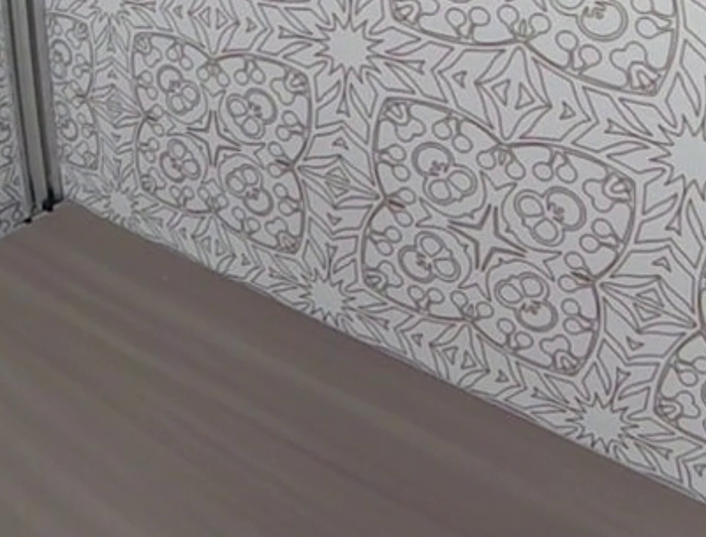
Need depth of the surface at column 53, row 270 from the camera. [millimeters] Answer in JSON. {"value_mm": 610}
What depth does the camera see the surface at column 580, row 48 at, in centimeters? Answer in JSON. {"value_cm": 41.2}
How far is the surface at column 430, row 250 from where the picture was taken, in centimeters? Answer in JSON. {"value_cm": 53.2}
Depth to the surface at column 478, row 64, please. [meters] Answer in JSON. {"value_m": 0.451}
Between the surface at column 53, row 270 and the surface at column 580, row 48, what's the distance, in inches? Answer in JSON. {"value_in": 18.3}
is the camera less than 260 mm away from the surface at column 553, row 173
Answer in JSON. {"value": false}
